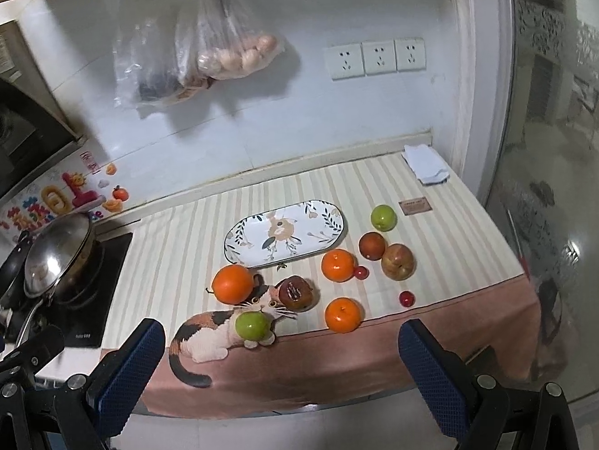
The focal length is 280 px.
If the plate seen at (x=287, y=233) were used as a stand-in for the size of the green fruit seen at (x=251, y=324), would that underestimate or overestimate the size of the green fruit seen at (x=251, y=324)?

Overestimate.

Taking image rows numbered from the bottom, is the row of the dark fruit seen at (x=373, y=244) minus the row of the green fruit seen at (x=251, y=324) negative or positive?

Positive.

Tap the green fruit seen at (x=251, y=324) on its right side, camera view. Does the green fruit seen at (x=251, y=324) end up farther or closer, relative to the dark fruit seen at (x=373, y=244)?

Farther.

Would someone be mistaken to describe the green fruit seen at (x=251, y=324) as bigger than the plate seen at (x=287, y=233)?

Yes.

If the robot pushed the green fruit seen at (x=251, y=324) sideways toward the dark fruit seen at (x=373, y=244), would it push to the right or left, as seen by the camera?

Right.

